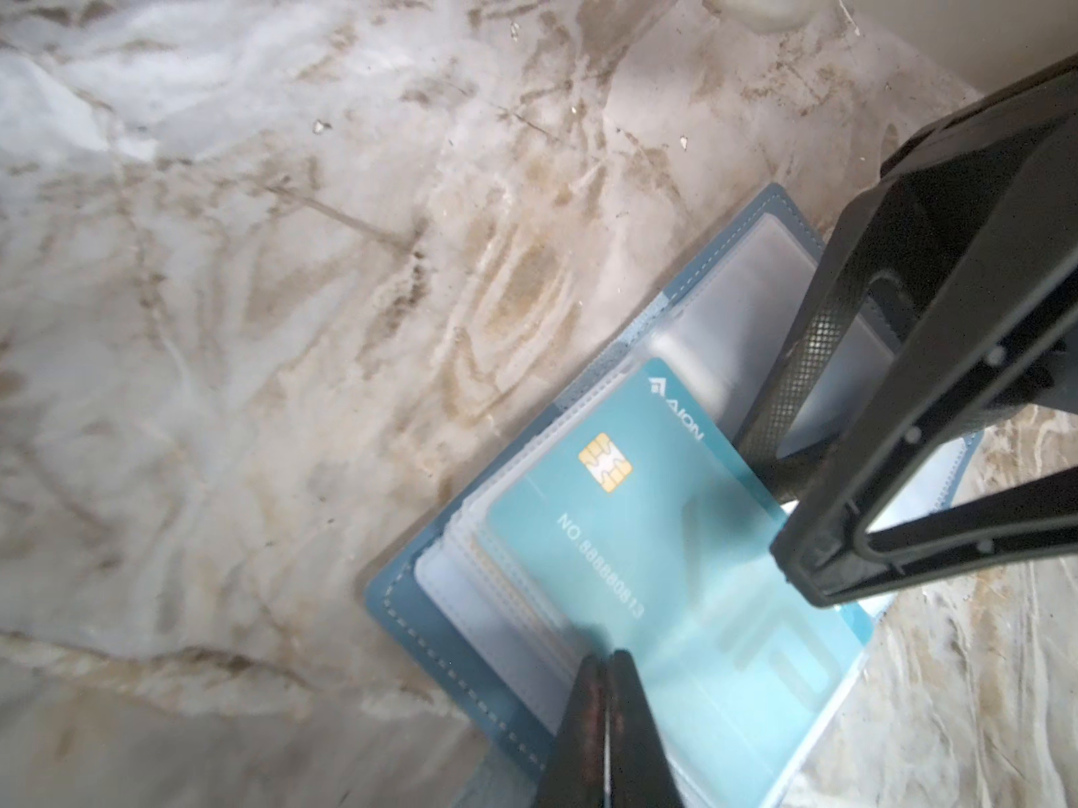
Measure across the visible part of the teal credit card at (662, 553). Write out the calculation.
True size ~ 8.6 cm
Edge pixels: (567, 435), (808, 735)
Size in pixels = sqrt((808 - 567)**2 + (735 - 435)**2) = 385 px
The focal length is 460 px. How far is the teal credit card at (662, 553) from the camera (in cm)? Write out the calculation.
Distance = focal length * true size / size in pixels = 460 * 8.6 / 385 = 10.3 cm
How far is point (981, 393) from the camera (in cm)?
7.1
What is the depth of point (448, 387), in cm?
11.0
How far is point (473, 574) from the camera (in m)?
0.10
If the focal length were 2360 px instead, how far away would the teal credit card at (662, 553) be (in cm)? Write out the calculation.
Distance = focal length * true size / size in pixels = 2360 * 8.6 / 385 = 52.7 cm
